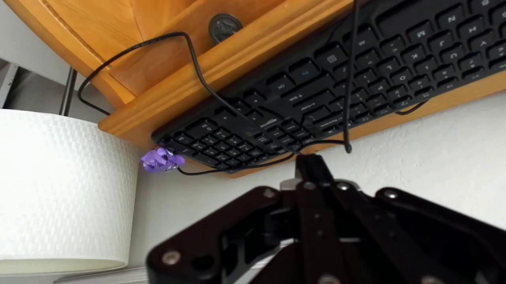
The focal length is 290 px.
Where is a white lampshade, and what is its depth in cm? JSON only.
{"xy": [69, 166], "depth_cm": 46.0}
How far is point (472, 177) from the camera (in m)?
0.34
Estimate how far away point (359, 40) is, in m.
0.21
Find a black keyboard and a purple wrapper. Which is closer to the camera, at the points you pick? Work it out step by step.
Black keyboard: pixel (431, 46), depth ≈ 21.5 cm
Purple wrapper: pixel (160, 161), depth ≈ 33.6 cm
Compare the depths: 21.5 < 33.6
Closer: black keyboard
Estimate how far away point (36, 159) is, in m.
0.44
